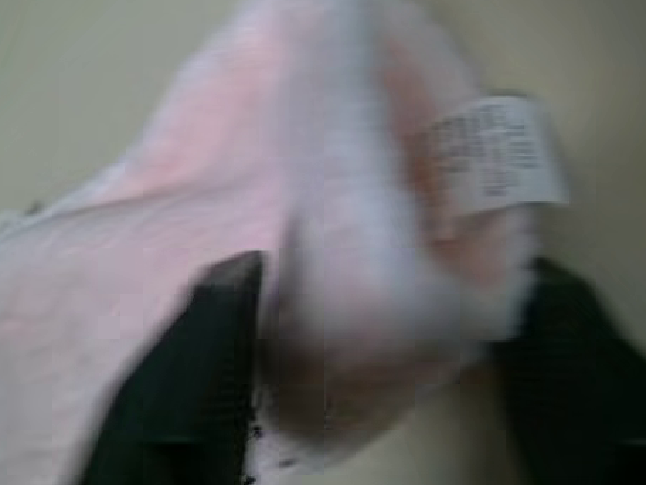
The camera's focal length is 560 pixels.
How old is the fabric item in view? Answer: I can't tell its age from a photo.
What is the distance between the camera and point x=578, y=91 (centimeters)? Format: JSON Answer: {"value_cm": 8.6}
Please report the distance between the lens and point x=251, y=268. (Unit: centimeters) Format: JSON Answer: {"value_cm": 8.5}
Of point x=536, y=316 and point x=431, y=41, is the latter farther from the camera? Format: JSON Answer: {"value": true}
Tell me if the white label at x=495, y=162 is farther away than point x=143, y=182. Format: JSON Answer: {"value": false}
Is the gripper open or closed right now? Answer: It's open at least partway, with a gap between the two dark fingers.
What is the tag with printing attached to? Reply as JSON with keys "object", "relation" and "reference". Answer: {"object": "white printed tag", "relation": "on", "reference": "pink cloth"}
